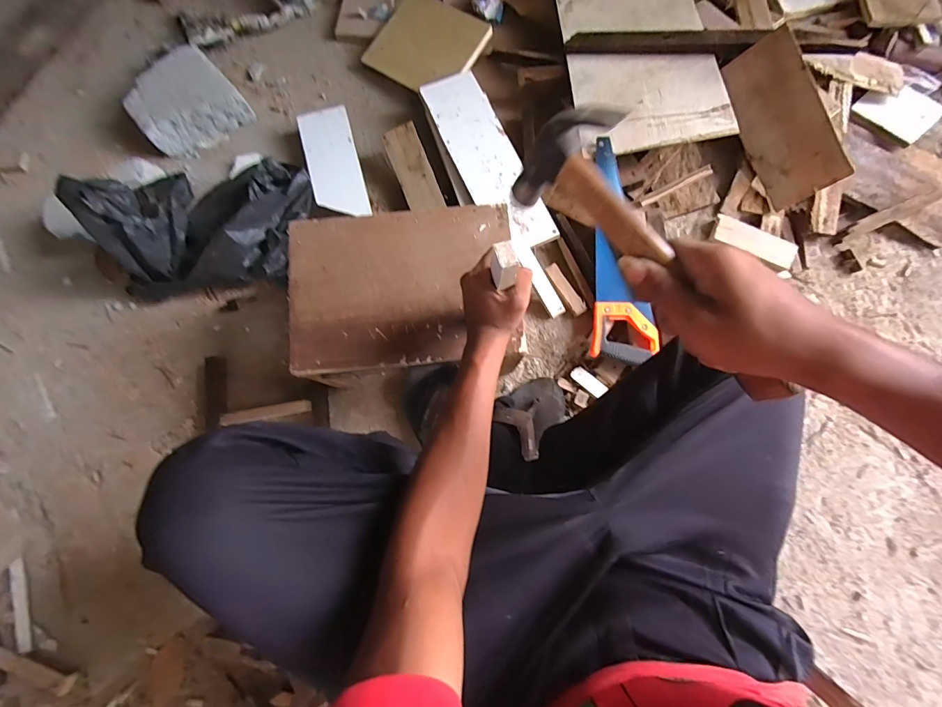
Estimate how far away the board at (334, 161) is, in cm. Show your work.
Opposite edges: (320, 109), (348, 215)
Actual size: about 22.0 cm
Size in the image = sqrt((348 - 320)^2 + (215 - 109)^2) = 110 px
Focal length: about 400 px
Distance from the camera = focal length * actual size / size in the image = 400 * 22.0 / 110 = 80.0 cm
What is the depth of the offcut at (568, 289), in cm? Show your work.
Opposite edges: (547, 266), (581, 314)
Actual size: about 11.4 cm
Size in the image = sqrt((581 - 547)^2 + (314 - 266)^2) = 59 px
Distance from the camera = focal length * actual size / size in the image = 400 * 11.4 / 59 = 77.3 cm
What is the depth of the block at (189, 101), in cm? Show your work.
Opposite edges: (154, 61), (220, 143)
Actual size: about 22.1 cm
Size in the image = sqrt((220 - 154)^2 + (143 - 61)^2) = 105 px
Distance from the camera = focal length * actual size / size in the image = 400 * 22.1 / 105 = 84.2 cm
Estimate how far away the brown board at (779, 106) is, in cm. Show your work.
Opposite edges: (748, 49), (815, 193)
Actual size: about 28.9 cm
Size in the image = sqrt((815 - 748)^2 + (193 - 49)^2) = 159 px
Distance from the camera = focal length * actual size / size in the image = 400 * 28.9 / 159 = 72.7 cm
